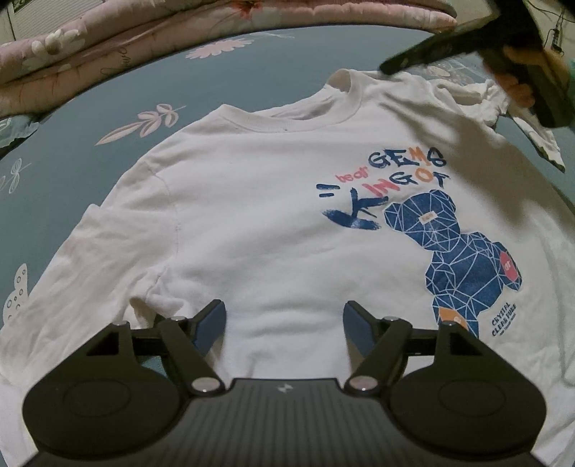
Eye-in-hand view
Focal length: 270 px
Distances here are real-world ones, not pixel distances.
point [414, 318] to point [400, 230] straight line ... 66 millimeters
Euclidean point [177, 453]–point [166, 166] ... 223 millimeters
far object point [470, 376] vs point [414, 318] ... point [414, 318]
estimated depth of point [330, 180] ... 207 millimeters
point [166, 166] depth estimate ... 213 millimeters
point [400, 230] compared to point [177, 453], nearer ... point [177, 453]
